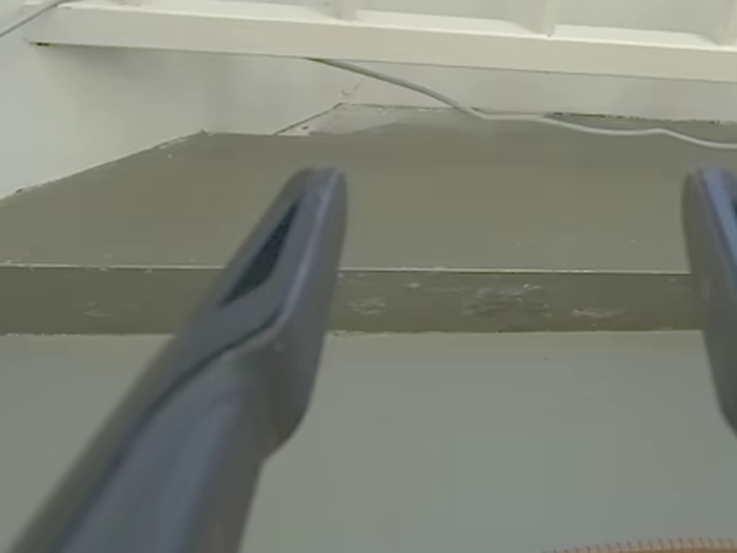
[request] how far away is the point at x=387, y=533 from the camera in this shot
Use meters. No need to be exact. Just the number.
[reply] 0.66
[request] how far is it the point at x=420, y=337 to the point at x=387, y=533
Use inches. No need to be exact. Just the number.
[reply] 8
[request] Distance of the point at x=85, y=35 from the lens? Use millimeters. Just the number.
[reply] 765
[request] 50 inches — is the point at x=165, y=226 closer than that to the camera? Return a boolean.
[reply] true
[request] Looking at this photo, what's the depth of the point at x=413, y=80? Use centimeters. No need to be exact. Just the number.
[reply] 100
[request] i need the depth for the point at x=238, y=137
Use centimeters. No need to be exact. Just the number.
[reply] 96
